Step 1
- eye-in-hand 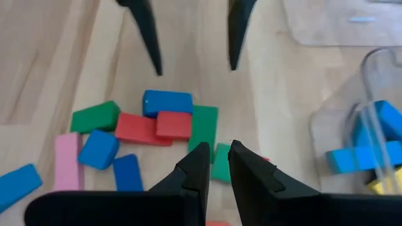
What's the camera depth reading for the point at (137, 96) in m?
About 0.269 meters from the camera.

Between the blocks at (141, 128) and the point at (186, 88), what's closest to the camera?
It's the blocks at (141, 128).

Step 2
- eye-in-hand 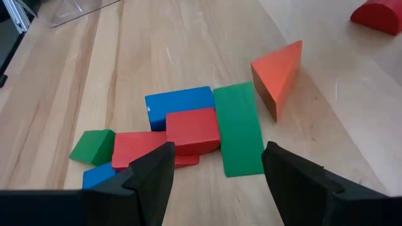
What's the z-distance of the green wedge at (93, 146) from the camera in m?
Maybe 0.172 meters.

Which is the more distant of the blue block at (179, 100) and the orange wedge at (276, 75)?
That's the blue block.

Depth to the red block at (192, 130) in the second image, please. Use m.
Looks like 0.149 meters.

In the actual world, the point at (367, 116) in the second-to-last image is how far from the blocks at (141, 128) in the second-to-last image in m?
Approximately 0.267 meters.

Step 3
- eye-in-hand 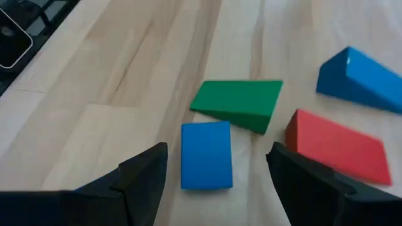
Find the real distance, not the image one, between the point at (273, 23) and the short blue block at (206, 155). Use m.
That's roughly 0.159 meters.

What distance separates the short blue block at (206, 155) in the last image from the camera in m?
It's about 0.122 meters away.

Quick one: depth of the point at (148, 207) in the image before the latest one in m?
The depth is 0.067 meters.

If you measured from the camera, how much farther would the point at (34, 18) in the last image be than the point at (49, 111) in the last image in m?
I'd say 0.045 meters.

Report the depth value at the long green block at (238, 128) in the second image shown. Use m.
About 0.146 meters from the camera.

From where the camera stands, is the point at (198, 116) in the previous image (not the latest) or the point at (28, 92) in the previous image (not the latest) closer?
Closer: the point at (198, 116) in the previous image (not the latest)

